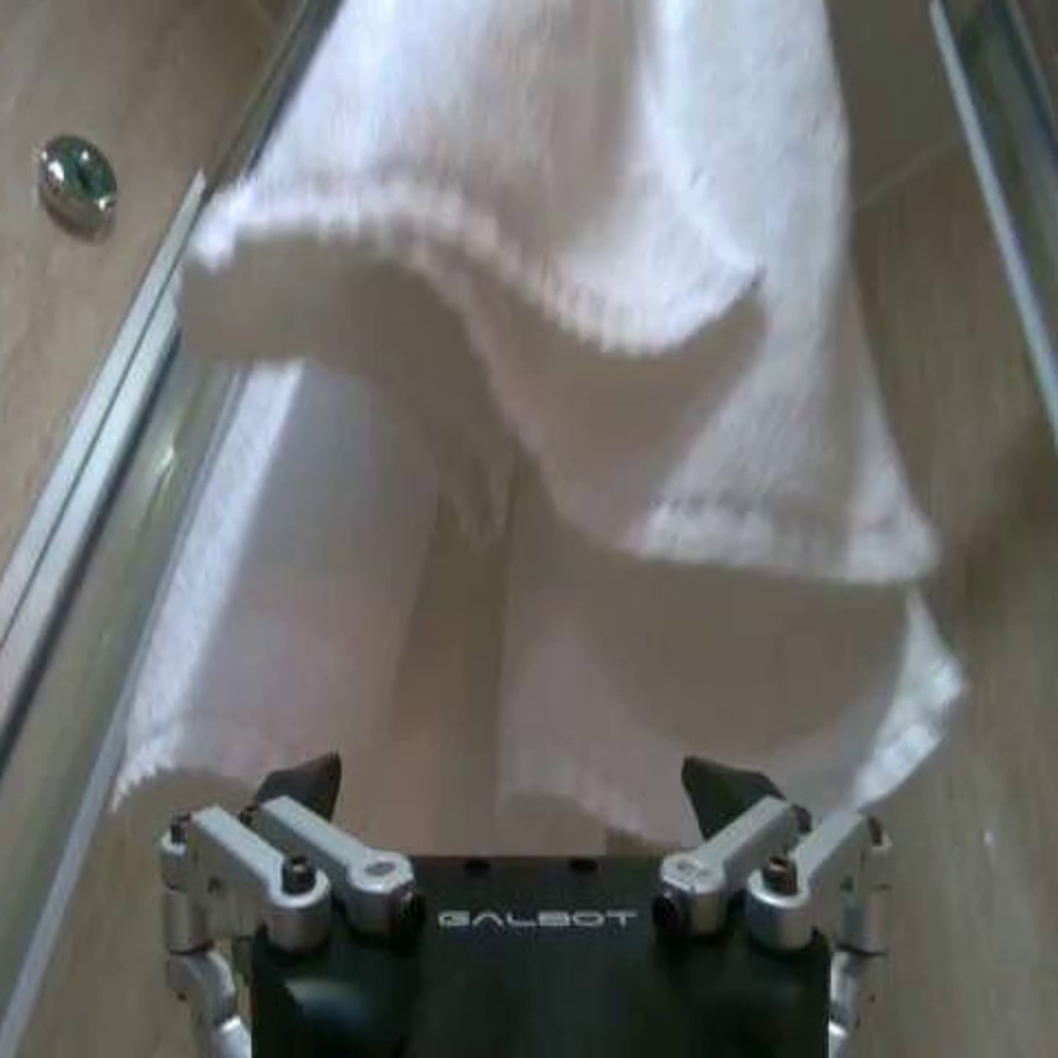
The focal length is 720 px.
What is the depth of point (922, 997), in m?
0.755
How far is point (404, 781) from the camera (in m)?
0.256
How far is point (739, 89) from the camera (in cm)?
31.2
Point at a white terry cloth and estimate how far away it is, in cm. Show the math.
Position in the image: (554, 219)
Endpoints: (186, 290), (849, 290)
Apparent size = 849 - 186 = 663 px
Actual size: about 22.7 cm
Depth = focal length * actual size / apparent size = 720 * 22.7 / 663 = 24.7 cm
